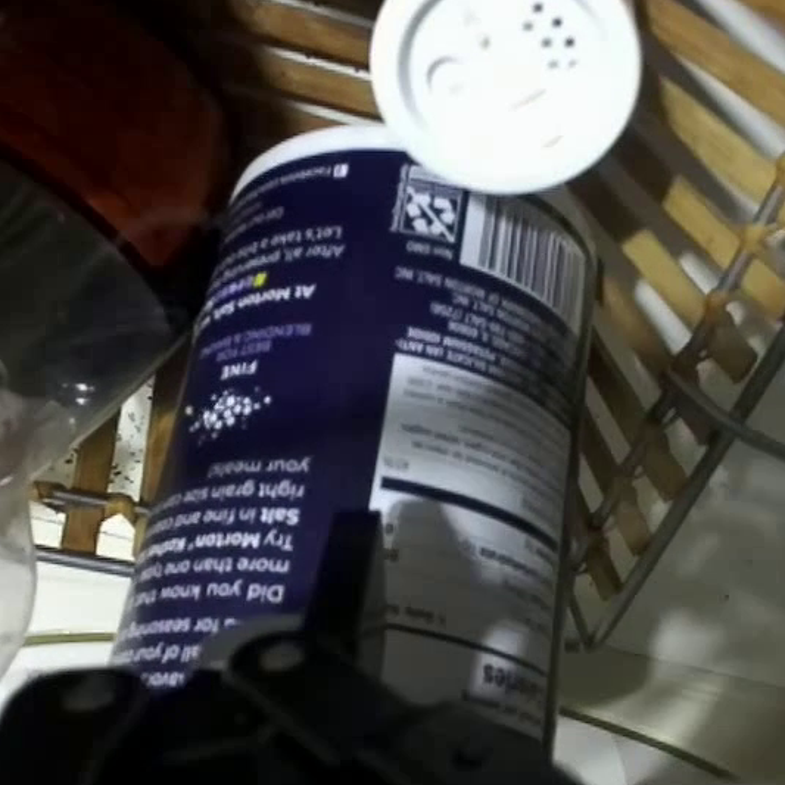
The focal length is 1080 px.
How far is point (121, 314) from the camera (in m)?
0.208
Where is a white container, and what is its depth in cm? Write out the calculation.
Location: (505, 36)
Opposite edges: (373, 35), (636, 35)
Size in the image = 636 − 373 = 263 px
Physical size ≈ 3.9 cm
Distance from the camera = focal length × physical size ÷ size in the image = 1080 × 3.9 ÷ 263 = 16.0 cm
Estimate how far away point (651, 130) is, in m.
0.240
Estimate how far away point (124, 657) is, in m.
0.185
